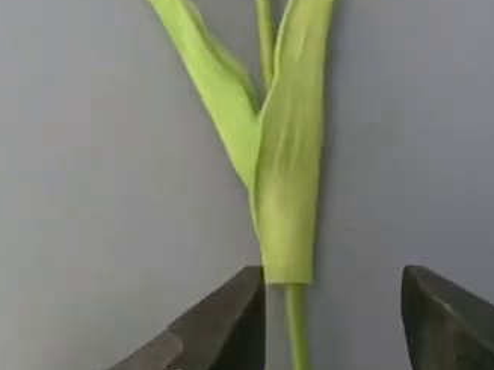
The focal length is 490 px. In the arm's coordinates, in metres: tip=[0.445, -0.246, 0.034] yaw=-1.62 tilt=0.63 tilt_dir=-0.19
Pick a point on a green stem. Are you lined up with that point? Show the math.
Green stem: at (295, 289)
Spot straight below the gripper: (316, 300)
Gap right in the picture ≈ -0.006 m
Gap up in the picture ≈ 0.003 m
Picture right, in the arm's axes = (cos(yaw), sin(yaw)) = (cos(-1.62), sin(-1.62)) = (-0.049, -0.999)
Picture up, in the arm's axes = (-sin(yaw), cos(yaw)) = (0.999, -0.049)
Move = gap right × picture right + gap up × picture up = -0.006 × (-0.049, -0.999) + 0.003 × (0.999, -0.049) = (0.003, 0.006) m
Target = tip + move = (0.445, -0.246) + (0.003, 0.006) = (0.448, -0.240) m
Distance to move = √(0.003² + 0.006²) = 0.007 m
Lined up (within 0.02 m)? 0.007 < 0.02, so yes
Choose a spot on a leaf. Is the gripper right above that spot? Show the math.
Leaf: at (292, 115)
Spot straight below the gripper: (316, 300)
Gap right in the picture ≈ -0.008 m
Gap up in the picture ≈ 0.048 m
Picture right, in the arm's axes = (cos(yaw), sin(yaw)) = (cos(-1.62), sin(-1.62)) = (-0.049, -0.999)
Picture up, in the arm's axes = (-sin(yaw), cos(yaw)) = (0.999, -0.049)
Move = gap right × picture right + gap up × picture up = -0.008 × (-0.049, -0.999) + 0.048 × (0.999, -0.049) = (0.048, 0.006) m
Target = tip + move = (0.445, -0.246) + (0.048, 0.006) = (0.493, -0.240) m
Distance to move = √(0.048² + 0.006²) = 0.048 m
Lined up (within 0.02 m)? 0.048 ≥ 0.02, so no
